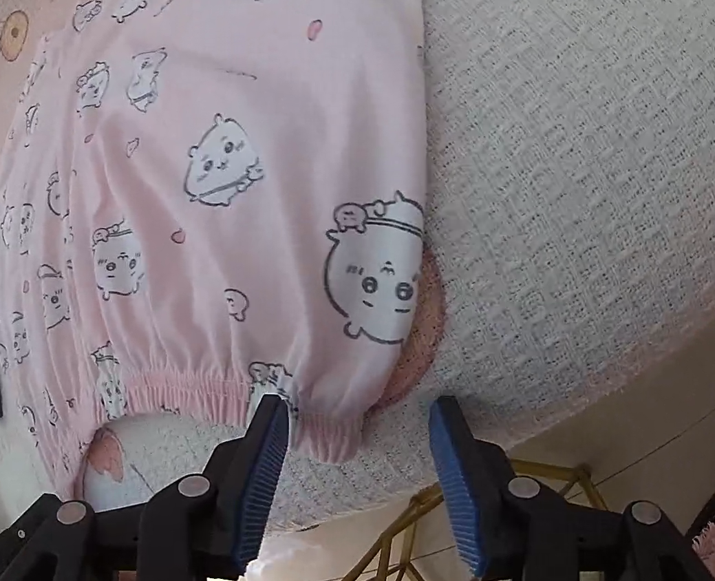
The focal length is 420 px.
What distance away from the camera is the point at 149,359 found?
0.525ft

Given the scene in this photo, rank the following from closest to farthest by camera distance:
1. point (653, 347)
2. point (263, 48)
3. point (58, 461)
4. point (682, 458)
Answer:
point (653, 347) → point (263, 48) → point (58, 461) → point (682, 458)

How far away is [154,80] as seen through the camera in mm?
166

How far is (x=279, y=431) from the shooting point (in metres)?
0.108

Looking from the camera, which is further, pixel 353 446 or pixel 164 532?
pixel 353 446

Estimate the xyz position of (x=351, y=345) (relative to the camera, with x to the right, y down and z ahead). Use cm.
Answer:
(-0.2, 1.6, 12.0)

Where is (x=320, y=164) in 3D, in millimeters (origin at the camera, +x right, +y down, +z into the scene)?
(-11, -38, 123)

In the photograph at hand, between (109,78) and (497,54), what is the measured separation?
0.207 meters

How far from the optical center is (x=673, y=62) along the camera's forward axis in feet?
0.248

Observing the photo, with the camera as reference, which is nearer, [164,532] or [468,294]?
[164,532]

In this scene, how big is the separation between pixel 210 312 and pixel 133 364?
0.059 meters

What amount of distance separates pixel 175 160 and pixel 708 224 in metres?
0.181

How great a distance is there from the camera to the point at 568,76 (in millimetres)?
92

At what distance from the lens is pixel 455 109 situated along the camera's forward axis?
108mm

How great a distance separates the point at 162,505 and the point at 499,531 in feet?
0.208

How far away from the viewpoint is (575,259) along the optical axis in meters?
0.097

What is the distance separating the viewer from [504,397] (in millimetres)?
111

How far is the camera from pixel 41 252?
0.724ft

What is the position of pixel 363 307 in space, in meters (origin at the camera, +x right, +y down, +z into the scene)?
(0.002, 0.005, 0.119)

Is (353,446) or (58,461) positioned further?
(58,461)

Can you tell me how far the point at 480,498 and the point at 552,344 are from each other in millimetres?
48

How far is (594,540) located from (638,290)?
62mm

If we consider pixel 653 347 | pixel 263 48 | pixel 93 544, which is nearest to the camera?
pixel 93 544
